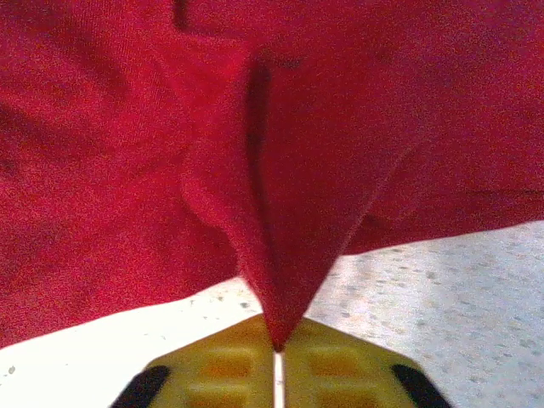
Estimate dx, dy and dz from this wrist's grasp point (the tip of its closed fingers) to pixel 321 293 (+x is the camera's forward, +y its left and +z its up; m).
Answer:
(0.056, -0.020, -0.004)

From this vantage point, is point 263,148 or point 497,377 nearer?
point 263,148

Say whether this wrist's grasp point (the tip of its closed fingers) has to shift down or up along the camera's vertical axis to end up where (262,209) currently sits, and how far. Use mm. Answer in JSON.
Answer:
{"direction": "up", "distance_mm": 34}

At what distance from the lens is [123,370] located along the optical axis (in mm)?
133

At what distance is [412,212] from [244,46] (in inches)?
4.04

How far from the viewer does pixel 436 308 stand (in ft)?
0.530

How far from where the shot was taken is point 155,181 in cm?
12.9

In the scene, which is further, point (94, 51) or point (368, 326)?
point (368, 326)

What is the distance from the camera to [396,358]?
6.5 centimetres

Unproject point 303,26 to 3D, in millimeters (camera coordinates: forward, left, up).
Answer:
(137, -13, 75)

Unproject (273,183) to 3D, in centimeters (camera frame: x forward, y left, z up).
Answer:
(14.0, 0.0, 1.0)

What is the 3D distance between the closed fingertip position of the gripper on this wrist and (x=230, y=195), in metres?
0.058

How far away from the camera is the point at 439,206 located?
0.514 ft

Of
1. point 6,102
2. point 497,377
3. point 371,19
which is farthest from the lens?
point 497,377

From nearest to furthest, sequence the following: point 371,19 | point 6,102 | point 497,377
point 6,102 < point 371,19 < point 497,377

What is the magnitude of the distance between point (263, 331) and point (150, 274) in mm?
66

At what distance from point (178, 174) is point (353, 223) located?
7.6cm

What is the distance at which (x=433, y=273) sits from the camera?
0.524ft

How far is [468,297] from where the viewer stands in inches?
6.49

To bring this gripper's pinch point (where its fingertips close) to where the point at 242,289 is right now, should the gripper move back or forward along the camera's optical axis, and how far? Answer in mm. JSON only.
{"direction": "forward", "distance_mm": 48}

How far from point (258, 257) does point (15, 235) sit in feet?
0.288

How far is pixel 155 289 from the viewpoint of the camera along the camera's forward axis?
5.04 inches

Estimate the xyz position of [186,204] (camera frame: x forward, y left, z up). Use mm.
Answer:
(133, 35, 1)

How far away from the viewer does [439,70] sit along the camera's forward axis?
0.495 feet

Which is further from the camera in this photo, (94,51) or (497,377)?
(497,377)

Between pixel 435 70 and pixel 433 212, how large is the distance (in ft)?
0.213

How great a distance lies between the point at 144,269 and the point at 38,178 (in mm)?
50
